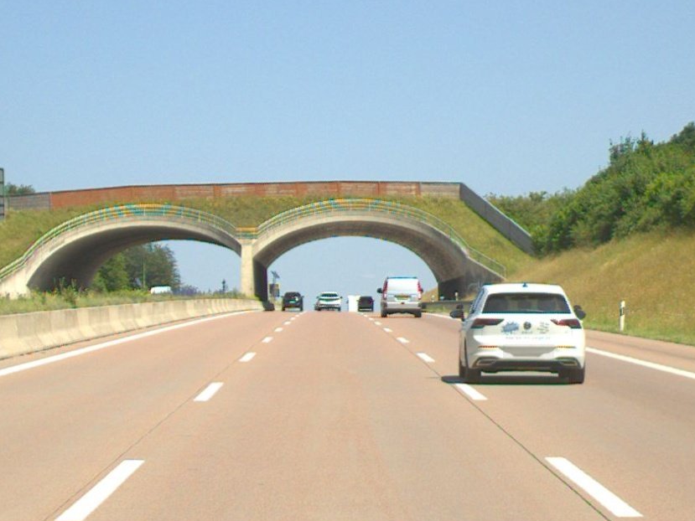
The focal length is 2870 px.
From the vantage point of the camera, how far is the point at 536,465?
23.0 m

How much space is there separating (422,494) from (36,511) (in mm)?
2816

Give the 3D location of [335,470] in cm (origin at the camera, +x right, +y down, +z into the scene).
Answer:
(-9, 162, 2230)

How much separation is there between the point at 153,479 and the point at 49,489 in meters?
1.27

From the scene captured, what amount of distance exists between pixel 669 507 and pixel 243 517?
2.96 meters

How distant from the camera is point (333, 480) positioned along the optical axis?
69.8ft

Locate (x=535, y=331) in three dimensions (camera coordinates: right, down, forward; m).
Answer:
(2.58, 0.97, 39.46)

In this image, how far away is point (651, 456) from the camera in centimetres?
2430

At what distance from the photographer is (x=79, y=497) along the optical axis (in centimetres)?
1951

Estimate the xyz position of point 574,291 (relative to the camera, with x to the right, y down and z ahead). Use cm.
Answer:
(315, 43, 3973)

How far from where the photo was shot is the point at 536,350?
39360 millimetres

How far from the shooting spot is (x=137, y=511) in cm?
1844

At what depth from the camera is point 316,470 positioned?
22406mm

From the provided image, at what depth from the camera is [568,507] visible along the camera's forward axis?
18.9 metres

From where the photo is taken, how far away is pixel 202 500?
19.3 m
